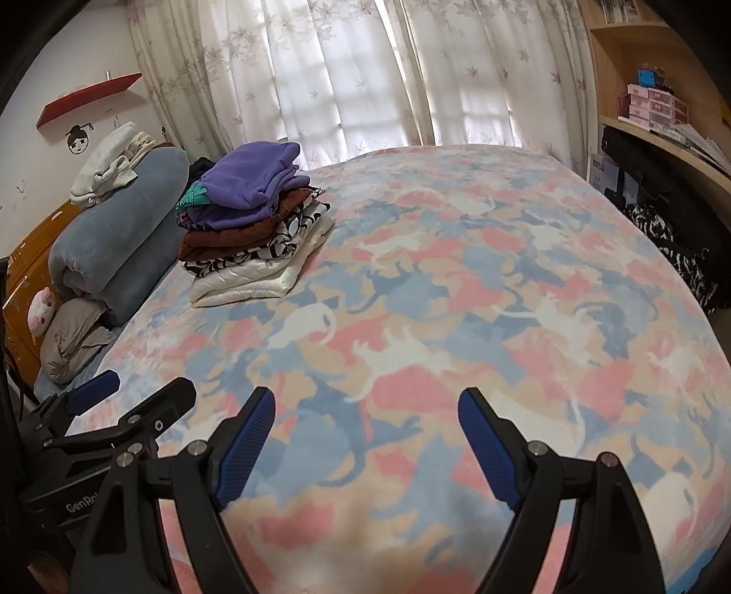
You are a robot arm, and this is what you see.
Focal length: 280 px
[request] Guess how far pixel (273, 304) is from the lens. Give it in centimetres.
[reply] 46.6
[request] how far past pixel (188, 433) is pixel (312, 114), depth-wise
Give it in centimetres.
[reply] 81.5
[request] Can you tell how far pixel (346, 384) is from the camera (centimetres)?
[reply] 31.0
